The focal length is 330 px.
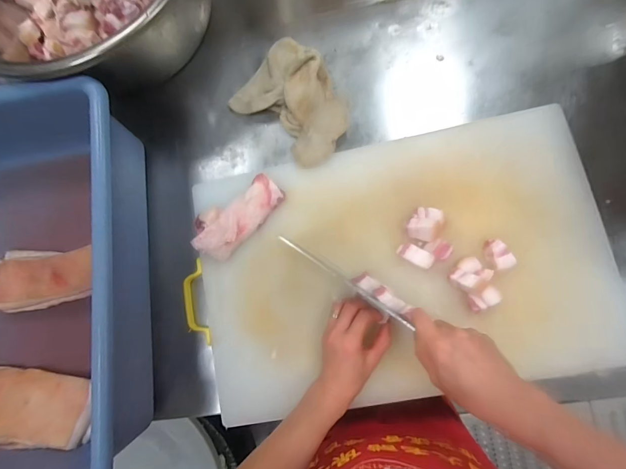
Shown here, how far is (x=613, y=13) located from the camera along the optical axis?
19.04 inches

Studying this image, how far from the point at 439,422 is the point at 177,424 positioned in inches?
27.88

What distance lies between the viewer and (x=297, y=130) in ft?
1.68

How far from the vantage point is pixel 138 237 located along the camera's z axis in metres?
0.47

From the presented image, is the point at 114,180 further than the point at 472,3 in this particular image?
No

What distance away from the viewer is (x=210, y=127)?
1.787ft

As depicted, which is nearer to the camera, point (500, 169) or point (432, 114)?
point (500, 169)

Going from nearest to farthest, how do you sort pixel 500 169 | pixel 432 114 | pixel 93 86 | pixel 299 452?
pixel 299 452, pixel 93 86, pixel 500 169, pixel 432 114

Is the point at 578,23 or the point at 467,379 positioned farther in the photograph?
the point at 578,23

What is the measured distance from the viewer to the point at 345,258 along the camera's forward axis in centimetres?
45.7

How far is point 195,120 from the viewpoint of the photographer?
1.803ft

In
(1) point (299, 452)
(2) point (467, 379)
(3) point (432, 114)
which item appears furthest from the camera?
(3) point (432, 114)

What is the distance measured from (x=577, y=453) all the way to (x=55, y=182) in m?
0.88

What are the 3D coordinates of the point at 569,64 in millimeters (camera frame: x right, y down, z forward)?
(381, -253, 492)

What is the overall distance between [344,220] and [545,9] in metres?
0.44

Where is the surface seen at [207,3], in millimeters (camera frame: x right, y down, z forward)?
(-169, -369, 529)

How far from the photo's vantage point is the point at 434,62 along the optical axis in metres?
0.52

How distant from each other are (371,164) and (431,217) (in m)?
0.11

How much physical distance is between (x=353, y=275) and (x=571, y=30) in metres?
0.49

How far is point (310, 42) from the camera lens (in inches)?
21.48

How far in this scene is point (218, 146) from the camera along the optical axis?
539 millimetres

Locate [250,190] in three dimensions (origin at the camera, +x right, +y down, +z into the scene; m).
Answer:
(-0.089, -0.063, 0.475)

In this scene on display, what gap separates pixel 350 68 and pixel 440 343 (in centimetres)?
43.0
